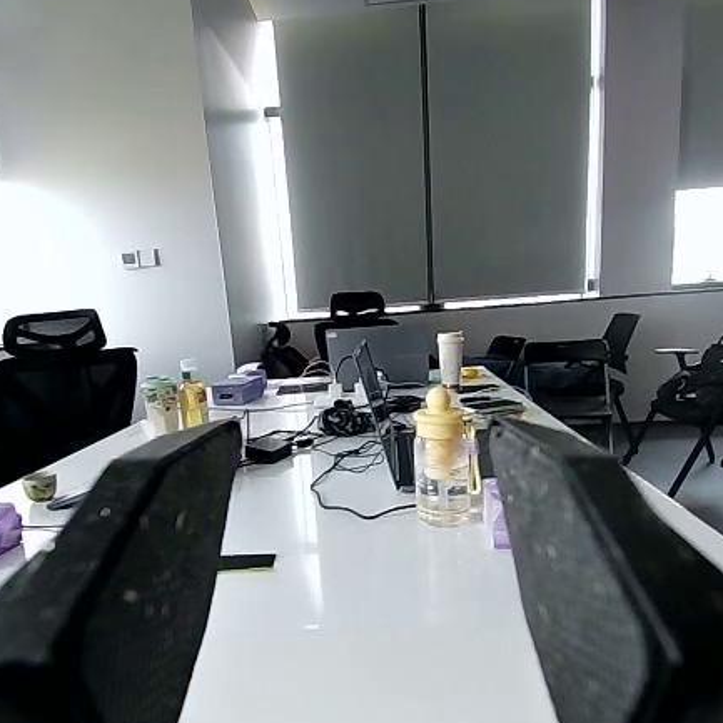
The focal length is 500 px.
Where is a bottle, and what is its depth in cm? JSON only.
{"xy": [441, 458], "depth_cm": 67.3}
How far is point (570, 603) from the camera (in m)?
0.069
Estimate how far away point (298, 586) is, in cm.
56.5
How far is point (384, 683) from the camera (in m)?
0.416
